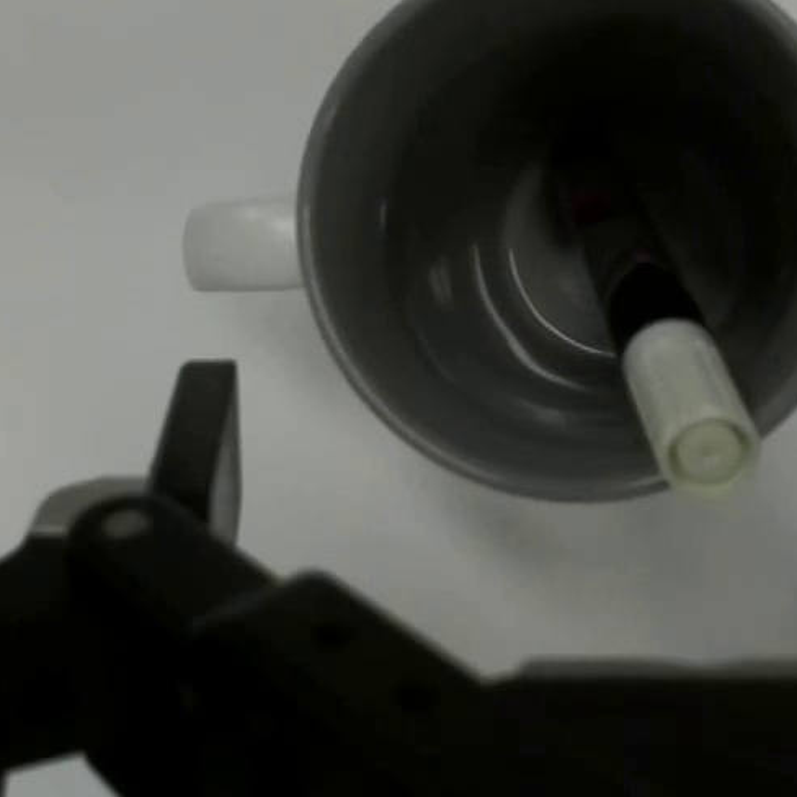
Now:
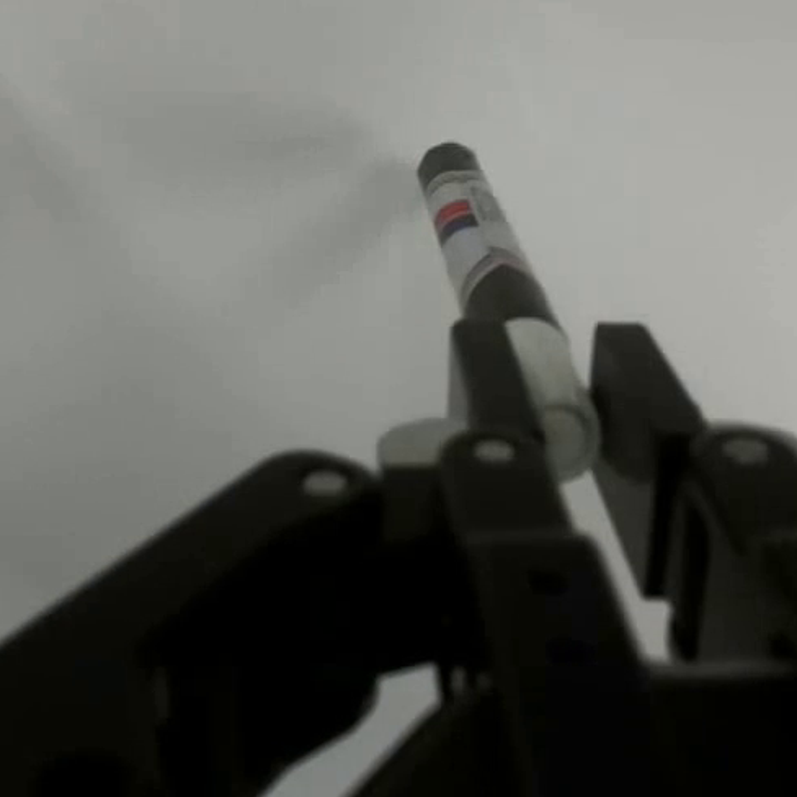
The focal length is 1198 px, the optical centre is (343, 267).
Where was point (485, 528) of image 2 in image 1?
on the gripper
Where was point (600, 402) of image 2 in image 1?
on the gripper
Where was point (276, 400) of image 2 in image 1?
out of view
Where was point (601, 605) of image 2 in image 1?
on the gripper
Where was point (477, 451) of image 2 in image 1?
on the gripper
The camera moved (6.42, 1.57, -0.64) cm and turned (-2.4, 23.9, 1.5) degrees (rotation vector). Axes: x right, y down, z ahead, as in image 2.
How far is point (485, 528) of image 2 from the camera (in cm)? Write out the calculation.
Same point in image 1: it moves with the camera, so can't triangulate
Depth ≈ 11.1 cm
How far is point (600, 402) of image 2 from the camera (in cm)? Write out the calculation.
Same point in image 1: it moves with the camera, so can't triangulate
Depth ≈ 16.5 cm
